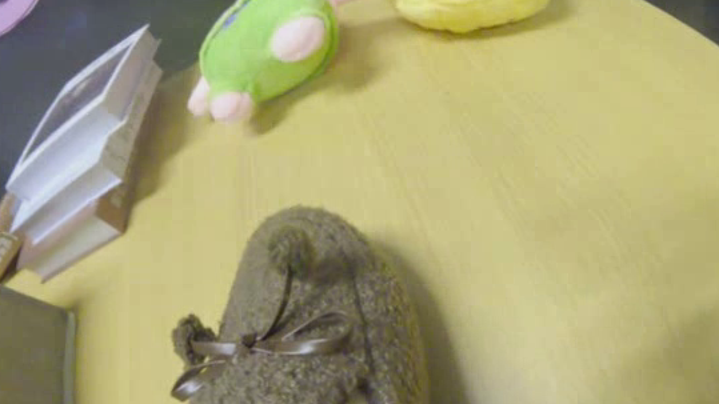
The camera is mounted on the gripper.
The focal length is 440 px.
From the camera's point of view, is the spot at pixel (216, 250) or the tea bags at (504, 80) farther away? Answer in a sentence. The camera can't see the tea bags from here.
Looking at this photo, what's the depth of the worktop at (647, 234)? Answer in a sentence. The camera depth at the worktop at (647, 234) is 0.218 m.
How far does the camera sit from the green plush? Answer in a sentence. The green plush lies at roughly 0.356 m from the camera.
